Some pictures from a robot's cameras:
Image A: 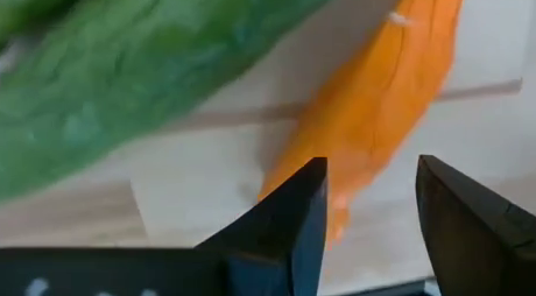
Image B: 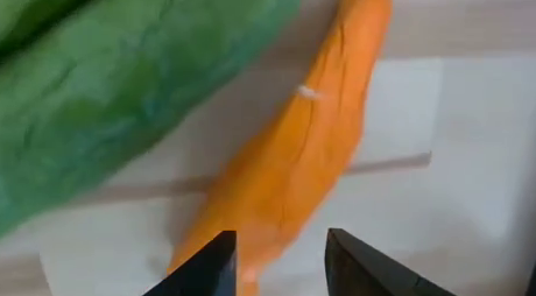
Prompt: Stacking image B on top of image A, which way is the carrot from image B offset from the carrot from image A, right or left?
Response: left

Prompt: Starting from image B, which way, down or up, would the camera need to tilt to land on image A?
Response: down

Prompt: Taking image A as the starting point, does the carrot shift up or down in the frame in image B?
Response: down

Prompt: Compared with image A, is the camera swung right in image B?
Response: yes

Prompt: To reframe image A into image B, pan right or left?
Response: right

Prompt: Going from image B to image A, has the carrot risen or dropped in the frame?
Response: risen

